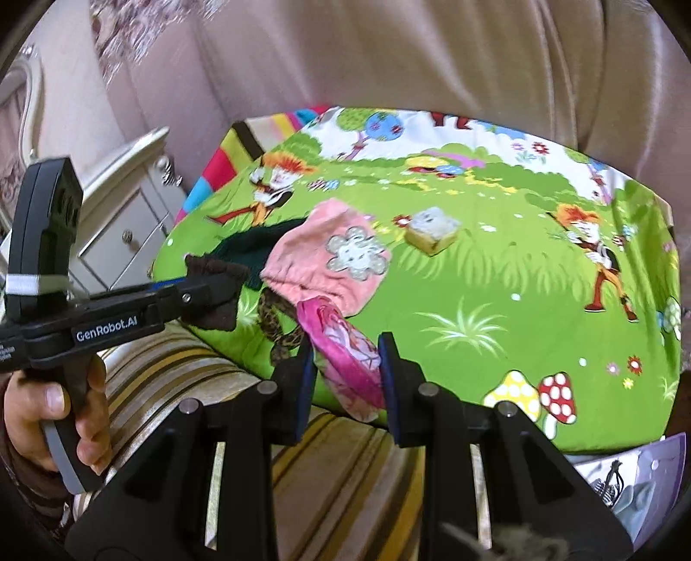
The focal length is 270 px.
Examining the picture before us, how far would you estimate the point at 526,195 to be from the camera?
1.322 feet

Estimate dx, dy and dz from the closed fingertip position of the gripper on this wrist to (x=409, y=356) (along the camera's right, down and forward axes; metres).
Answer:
(0.057, 0.050, 0.117)

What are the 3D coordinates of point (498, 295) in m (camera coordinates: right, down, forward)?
(0.175, 0.031, 0.276)

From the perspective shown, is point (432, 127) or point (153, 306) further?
point (432, 127)

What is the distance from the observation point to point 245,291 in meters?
0.330

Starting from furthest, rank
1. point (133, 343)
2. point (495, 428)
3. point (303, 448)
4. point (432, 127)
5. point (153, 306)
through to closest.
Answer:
1. point (432, 127)
2. point (133, 343)
3. point (303, 448)
4. point (153, 306)
5. point (495, 428)

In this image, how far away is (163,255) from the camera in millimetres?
352

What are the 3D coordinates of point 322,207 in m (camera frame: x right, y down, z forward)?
(-0.032, -0.073, 0.311)

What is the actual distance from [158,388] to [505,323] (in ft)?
1.143

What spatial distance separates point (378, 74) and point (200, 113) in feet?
1.593

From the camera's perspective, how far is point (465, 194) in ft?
1.364

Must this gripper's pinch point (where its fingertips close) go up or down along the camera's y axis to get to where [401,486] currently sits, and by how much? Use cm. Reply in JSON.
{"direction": "down", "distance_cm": 10.3}

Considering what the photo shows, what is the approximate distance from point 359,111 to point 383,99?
0.248 ft

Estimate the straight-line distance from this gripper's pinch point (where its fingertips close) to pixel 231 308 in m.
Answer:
0.087

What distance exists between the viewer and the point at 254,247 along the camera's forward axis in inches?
13.51

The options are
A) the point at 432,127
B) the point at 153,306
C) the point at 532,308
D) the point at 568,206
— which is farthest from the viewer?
the point at 432,127

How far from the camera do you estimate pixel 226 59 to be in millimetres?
443

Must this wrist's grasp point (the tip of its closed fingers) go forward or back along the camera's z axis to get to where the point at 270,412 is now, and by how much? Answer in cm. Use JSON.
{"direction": "back", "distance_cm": 5.9}

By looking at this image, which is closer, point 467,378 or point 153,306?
point 153,306

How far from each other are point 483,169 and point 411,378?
0.525 m

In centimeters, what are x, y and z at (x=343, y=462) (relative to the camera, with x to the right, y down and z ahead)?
(-0.4, 13.0, 14.3)

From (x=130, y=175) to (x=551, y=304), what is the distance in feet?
2.505

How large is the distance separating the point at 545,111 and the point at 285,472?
732 mm

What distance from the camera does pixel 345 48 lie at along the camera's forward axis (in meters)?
0.451

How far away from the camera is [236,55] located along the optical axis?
44.4 centimetres

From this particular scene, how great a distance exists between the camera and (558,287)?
0.872ft

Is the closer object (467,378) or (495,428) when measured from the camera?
(495,428)
